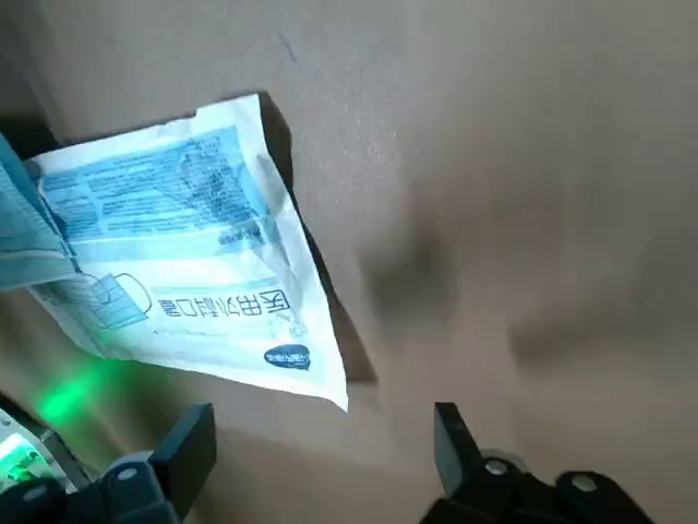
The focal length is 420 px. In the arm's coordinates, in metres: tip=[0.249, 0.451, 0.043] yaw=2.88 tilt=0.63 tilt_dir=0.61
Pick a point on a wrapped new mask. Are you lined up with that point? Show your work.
Wrapped new mask: pixel (195, 241)
Going straight down, the gripper lands at: (366, 346)
Error right in the image ≈ -0.080 m
Error up in the image ≈ 0.037 m
Image right, in the arm's axes = (cos(yaw), sin(yaw)) = (cos(2.88), sin(2.88)) = (-0.966, 0.259)
Image up, in the arm's axes = (-sin(yaw), cos(yaw)) = (-0.259, -0.966)
Move = error right * image right + error up * image up = -0.080 * (-0.966, 0.259) + 0.037 * (-0.259, -0.966) = (0.068, -0.056) m
New position = tip + move = (0.249, 0.451) + (0.068, -0.056) = (0.317, 0.395) m
Length of the move = sqrt(0.068^2 + (-0.056)^2) = 0.088 m
Lined up (within 0.02 m)? 0.088 >= 0.02, so no
